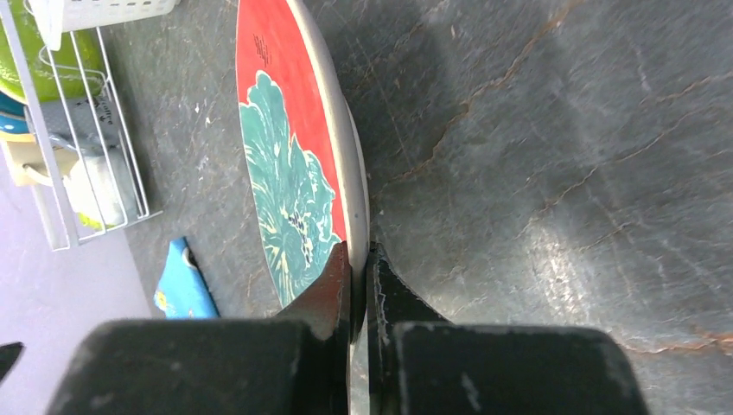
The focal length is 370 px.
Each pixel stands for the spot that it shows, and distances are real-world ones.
how far the spot at (x=125, y=173) from the spot at (x=240, y=170)
Answer: ~26.8cm
Estimate how far from the lens the spot at (x=121, y=223) is.
Answer: ~49.9cm
Seen from the camera, which is farther off, the spot at (x=271, y=212) or the spot at (x=589, y=303)?
Answer: The spot at (x=271, y=212)
If I'm looking through this camera, how far away is the spot at (x=125, y=173)?
Answer: ~50.7cm
How far from the camera would you say the spot at (x=118, y=115) is?
Answer: ~51.4cm
Report the point-to-point distance between the spot at (x=287, y=79) and the spot at (x=118, y=115).
Answer: ~43.1cm
